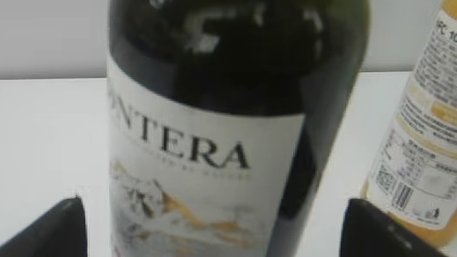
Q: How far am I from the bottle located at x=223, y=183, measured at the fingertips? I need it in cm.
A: Approximately 3.6 cm
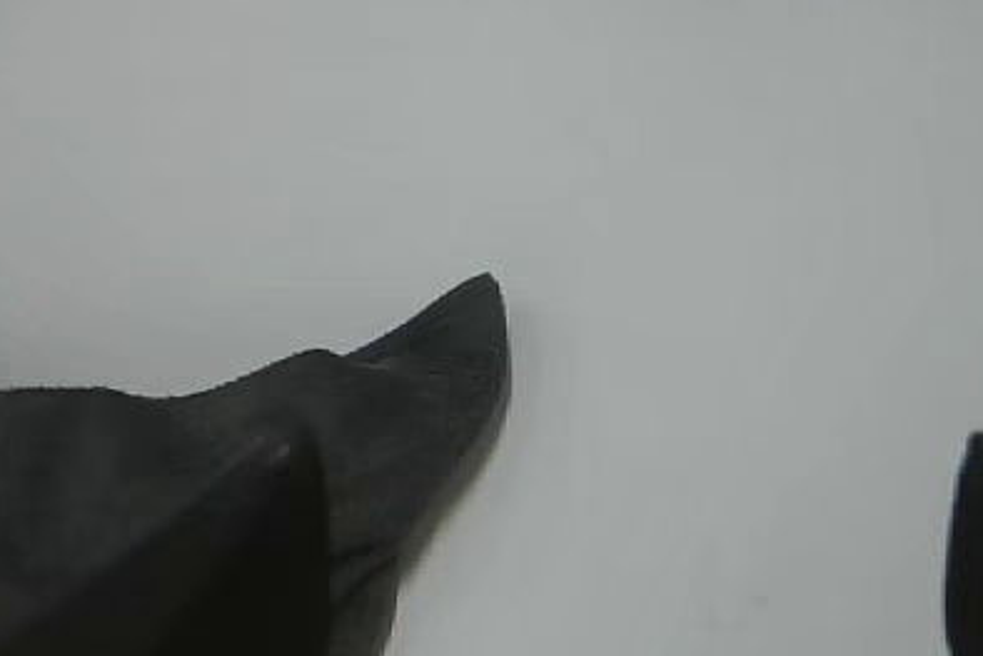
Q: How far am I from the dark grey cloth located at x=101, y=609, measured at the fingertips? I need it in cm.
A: Approximately 5.1 cm
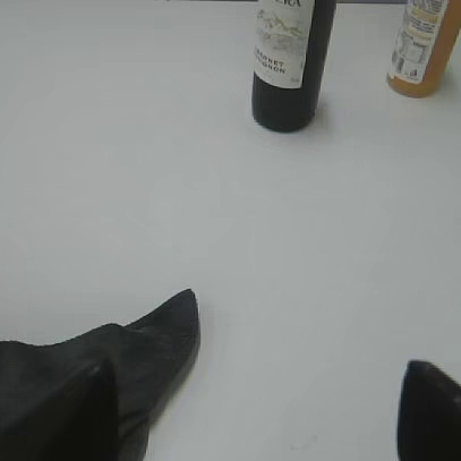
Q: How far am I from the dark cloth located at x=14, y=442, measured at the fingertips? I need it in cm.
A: Approximately 5.1 cm
